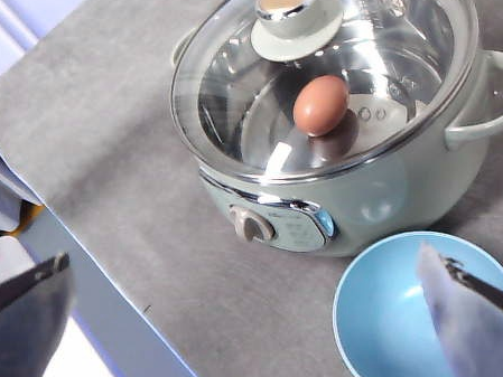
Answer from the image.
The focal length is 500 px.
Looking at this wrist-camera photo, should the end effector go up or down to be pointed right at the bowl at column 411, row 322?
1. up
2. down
2.
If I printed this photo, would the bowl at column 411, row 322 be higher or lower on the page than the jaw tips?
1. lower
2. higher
1.
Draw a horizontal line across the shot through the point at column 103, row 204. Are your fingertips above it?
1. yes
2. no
2.
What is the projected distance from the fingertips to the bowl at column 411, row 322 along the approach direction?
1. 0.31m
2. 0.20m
2.
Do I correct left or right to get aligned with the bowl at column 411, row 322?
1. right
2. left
1.
